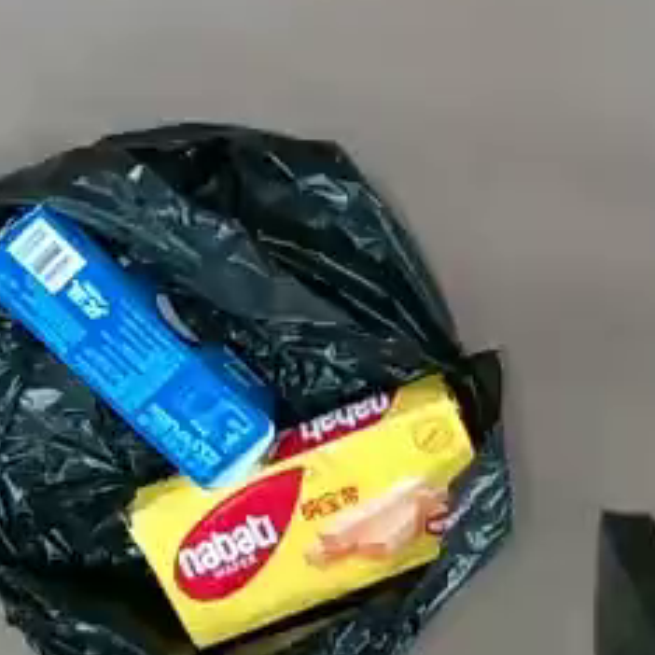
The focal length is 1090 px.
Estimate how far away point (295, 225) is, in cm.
59.5
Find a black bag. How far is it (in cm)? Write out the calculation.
Location: (270, 244)
Edge pixels: (39, 650), (371, 189)
Size in the image = sqrt((371 - 39)^2 + (650 - 189)^2) = 568 px
Physical size ≈ 32.2 cm
Distance from the camera = focal length * physical size / size in the image = 1090 * 32.2 / 568 = 61.8 cm
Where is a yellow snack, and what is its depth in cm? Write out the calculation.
Location: (345, 510)
Edge pixels: (159, 575), (471, 450)
Size in the image = sqrt((471 - 159)^2 + (575 - 450)^2) = 336 px
Physical size ≈ 19.6 cm
Distance from the camera = focal length * physical size / size in the image = 1090 * 19.6 / 336 = 63.6 cm
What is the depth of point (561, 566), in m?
0.67
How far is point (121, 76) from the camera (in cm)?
61.2
